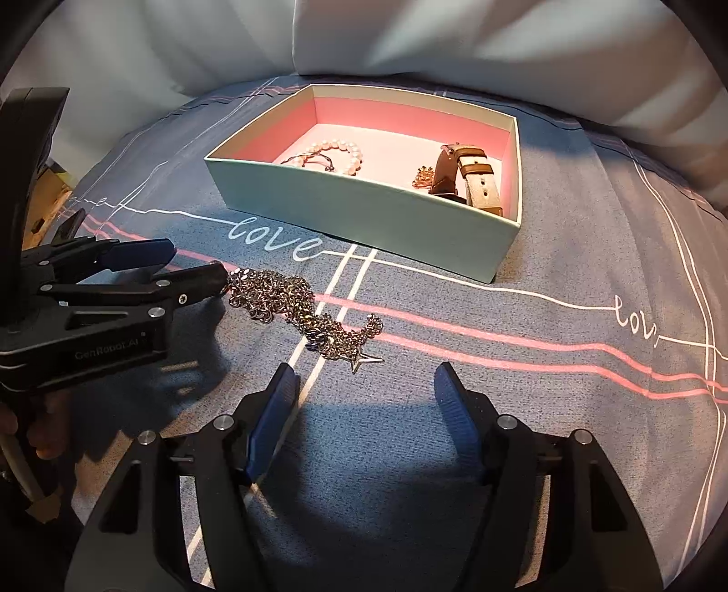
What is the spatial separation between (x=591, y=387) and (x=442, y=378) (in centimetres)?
8.4

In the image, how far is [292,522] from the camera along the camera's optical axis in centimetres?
8.5

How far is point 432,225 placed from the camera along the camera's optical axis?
0.133 meters

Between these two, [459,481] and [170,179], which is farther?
[170,179]

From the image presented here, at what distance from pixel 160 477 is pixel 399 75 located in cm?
46.0

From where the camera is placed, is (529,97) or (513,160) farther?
(529,97)

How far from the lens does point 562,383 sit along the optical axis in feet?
0.344

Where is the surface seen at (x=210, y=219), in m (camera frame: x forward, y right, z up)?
(0.186, -0.117, 0.057)

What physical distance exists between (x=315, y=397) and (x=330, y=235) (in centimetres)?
10.1

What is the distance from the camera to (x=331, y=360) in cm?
13.2

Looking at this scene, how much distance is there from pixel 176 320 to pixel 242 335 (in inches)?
1.94

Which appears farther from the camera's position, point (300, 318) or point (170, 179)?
point (170, 179)

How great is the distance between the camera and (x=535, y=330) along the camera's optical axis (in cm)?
12.6

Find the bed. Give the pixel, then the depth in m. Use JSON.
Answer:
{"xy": [546, 255], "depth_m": 0.152}

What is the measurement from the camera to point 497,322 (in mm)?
133

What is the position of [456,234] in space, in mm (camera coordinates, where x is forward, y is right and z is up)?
(130, 45, 29)

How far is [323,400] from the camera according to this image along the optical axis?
121mm

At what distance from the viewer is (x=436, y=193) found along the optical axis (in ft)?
0.591

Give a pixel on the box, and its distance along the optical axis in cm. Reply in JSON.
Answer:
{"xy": [364, 205], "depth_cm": 14.1}
